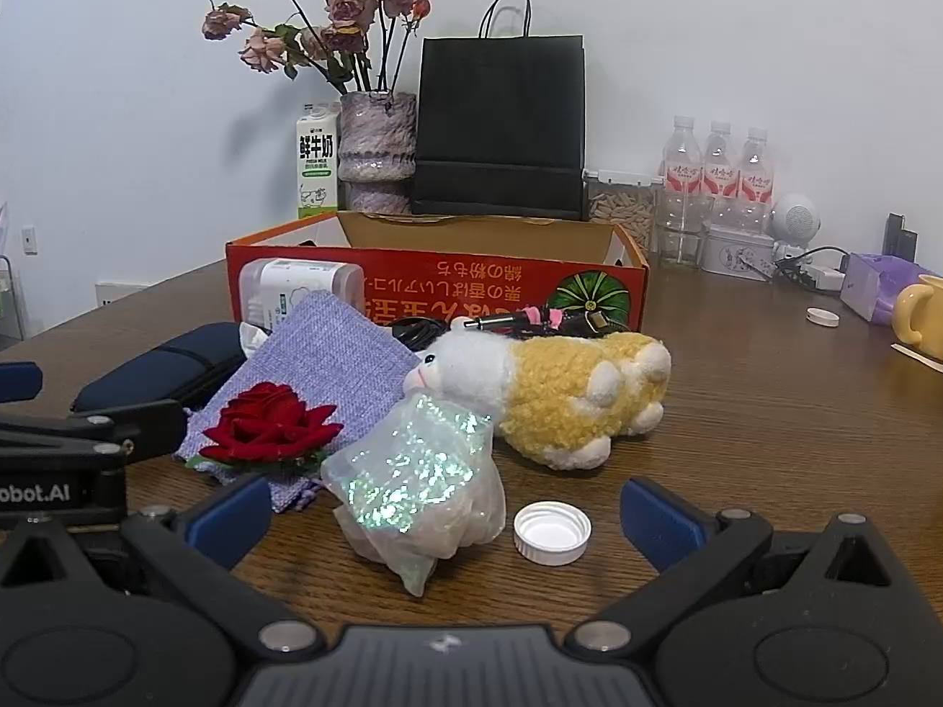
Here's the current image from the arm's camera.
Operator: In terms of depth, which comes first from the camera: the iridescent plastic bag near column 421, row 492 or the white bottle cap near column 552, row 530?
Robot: It looks like the iridescent plastic bag is nearer.
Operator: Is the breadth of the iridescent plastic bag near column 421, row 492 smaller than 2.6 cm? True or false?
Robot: False
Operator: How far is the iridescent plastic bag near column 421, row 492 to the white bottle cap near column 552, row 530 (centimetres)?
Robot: The distance is about 6.9 cm.
